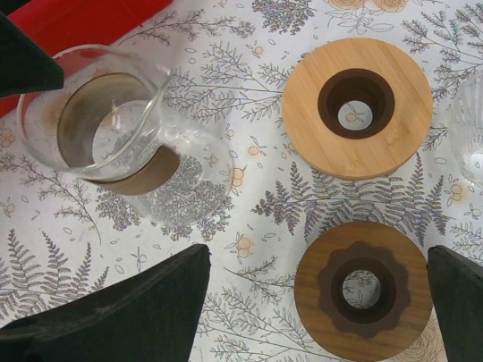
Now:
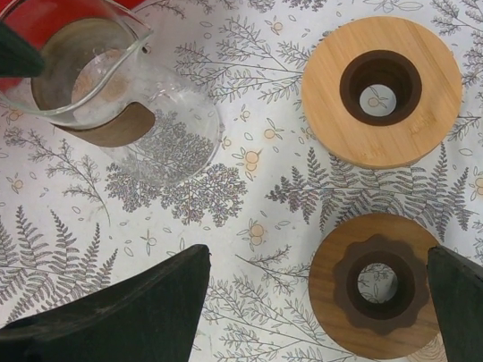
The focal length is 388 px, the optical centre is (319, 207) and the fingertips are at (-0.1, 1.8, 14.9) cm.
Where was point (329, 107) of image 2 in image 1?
[309, 124]
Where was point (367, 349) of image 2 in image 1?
[353, 352]
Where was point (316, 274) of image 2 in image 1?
[301, 282]
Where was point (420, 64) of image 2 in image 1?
[393, 80]
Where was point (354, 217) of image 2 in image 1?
[336, 226]
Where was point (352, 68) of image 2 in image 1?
[329, 86]
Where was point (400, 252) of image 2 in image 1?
[381, 258]
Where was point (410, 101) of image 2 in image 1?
[384, 114]
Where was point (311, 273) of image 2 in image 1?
[297, 281]
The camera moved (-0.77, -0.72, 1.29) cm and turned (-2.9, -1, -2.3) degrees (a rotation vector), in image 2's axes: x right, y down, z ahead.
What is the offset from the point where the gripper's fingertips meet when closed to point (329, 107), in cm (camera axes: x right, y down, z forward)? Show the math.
Same point in image 1: (309, 124)
Lens distortion: small
Corrected for the turn = (309, 124) rotated by (2.9, 1, 2.3) degrees = (319, 103)
Parallax in x = 319 - 329 = -10 px
Pixels from centre = 319 - 319 = 0 px
Depth = (focal length * move right - pixels from centre * move ahead) / parallax = (388 * (-0.77) - 0 * 1.29) / (-10) = (-298.76 - 0) / (-10) = -298.76 / (-10) = 29.9 cm
Right of the camera = (x - centre x) * depth / focal length = (329 - 319) * 29.9 / 388 = 0.8 cm
Down from the camera = (y - centre y) * depth / focal length = (107 - 207) * 29.9 / 388 = -7.7 cm
From the fingertips = (right, down, depth) - fingertips = (0.8, -7.7, 29.9) - (-0.1, 1.8, 14.9) = (0.9, -9.5, 15.0) cm
If I closed now, would that point be between the fingertips? no
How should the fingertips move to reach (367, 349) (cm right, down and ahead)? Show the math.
Same point in image 1: (353, 352)
Lens distortion: small
Corrected for the turn = (353, 352) rotated by (2.9, 1, 2.3) degrees = (354, 332)
Parallax in y = 332 - 349 = -17 px
Pixels from centre = 332 - 207 = 125 px
Depth = (focal length * move down - pixels from centre * move ahead) / parallax = (388 * (-0.72) - 125 * 1.29) / (-17) = (-279.36 - 161.25) / (-17) = -440.61 / (-17) = 25.9 cm
Right of the camera = (x - centre x) * depth / focal length = (367 - 319) * 25.9 / 388 = 3.2 cm
Down from the camera = (y - centre y) * depth / focal length = (349 - 207) * 25.9 / 388 = 9.5 cm
From the fingertips = (right, down, depth) - fingertips = (3.2, 9.5, 25.9) - (-0.1, 1.8, 14.9) = (3.3, 7.7, 11.0) cm
If I closed now, would that point be between the fingertips? no
